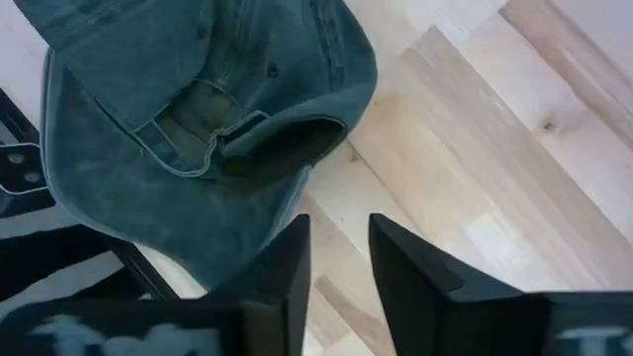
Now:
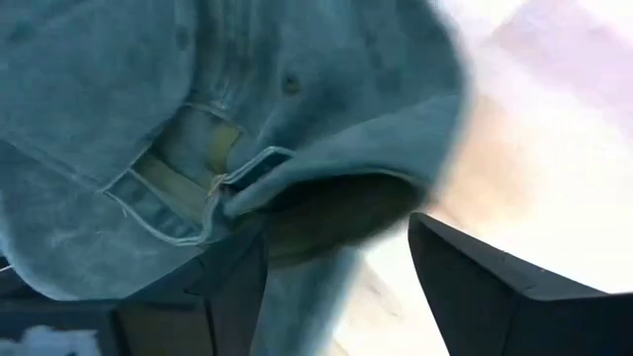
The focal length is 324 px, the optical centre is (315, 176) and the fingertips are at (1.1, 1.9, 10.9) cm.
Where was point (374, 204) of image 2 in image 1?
[317, 141]
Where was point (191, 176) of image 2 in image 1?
[192, 131]
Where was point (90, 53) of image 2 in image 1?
[143, 36]
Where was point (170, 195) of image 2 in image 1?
[176, 143]
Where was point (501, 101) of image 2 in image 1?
[403, 95]
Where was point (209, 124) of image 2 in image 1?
[210, 94]
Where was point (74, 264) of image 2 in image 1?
[93, 189]
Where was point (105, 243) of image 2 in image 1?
[119, 176]
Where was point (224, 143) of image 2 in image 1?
[220, 108]
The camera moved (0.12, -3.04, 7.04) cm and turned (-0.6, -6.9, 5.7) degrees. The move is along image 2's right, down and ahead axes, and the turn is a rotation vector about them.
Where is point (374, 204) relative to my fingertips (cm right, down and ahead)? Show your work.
In image 1: (317, 141)
Lens distortion: small
Corrected for the turn = (317, 141) rotated by (0.6, 6.9, -5.7) degrees = (352, 135)
Parallax in y = 135 - 204 = -69 px
Pixels from centre = 135 - 176 = -41 px
Depth = (focal length · move down - pixels from centre · move ahead) / parallax = (324 · (-3.04) - (-41) · 7.04) / (-69) = (-984.96 - (-288.64)) / (-69) = -696.32 / (-69) = 10.1 cm
Right of the camera = (x - centre x) · depth / focal length = (374 - 315) · 10.1 / 324 = 1.8 cm
Down from the camera = (y - centre y) · depth / focal length = (204 - 176) · 10.1 / 324 = 0.9 cm
Offset = (right, down, depth) - fingertips = (1.8, 0.9, 10.1) - (1.1, 1.9, 10.9) = (0.7, -1.0, -0.8) cm
Between the fingers? maybe
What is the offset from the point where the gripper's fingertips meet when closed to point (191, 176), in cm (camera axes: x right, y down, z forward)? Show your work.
In image 1: (192, 131)
Lens distortion: small
Corrected for the turn = (192, 131) rotated by (0.6, 6.9, -5.7) degrees = (231, 139)
Parallax in x = 231 - 191 = 40 px
Pixels from centre = 231 - 315 = -84 px
Depth = (focal length · move right - pixels from centre · move ahead) / parallax = (324 · 0.12 - (-84) · 7.04) / 40 = (38.88 - (-591.36)) / 40 = 630.24 / 40 = 15.8 cm
Right of the camera = (x - centre x) · depth / focal length = (191 - 315) · 15.8 / 324 = -6.0 cm
Down from the camera = (y - centre y) · depth / focal length = (176 - 176) · 15.8 / 324 = 0.0 cm
Offset = (right, down, depth) - fingertips = (-6.0, 0.0, 15.8) - (1.1, 1.9, 10.9) = (-7.1, -1.9, 4.9) cm
Between the fingers? no
